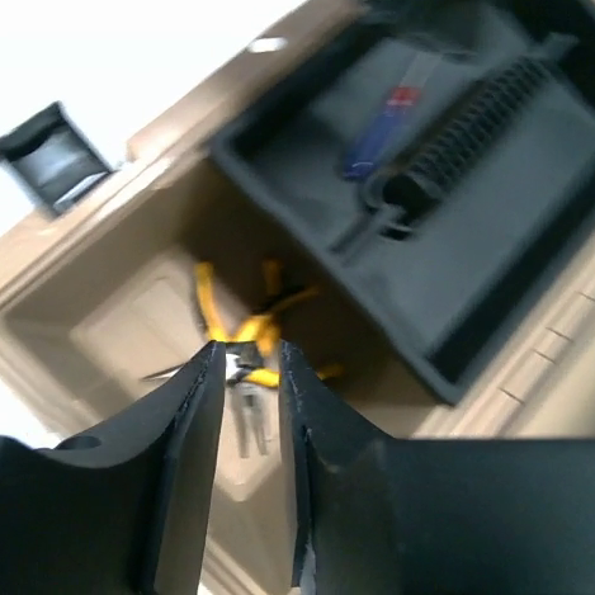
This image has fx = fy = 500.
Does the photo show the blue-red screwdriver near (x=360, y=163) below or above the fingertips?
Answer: Above.
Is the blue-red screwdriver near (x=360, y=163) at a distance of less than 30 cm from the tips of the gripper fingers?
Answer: yes
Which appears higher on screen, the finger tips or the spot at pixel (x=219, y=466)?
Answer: The finger tips.
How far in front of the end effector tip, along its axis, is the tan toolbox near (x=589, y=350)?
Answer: Approximately 0.071 m.
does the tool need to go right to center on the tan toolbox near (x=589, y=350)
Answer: yes
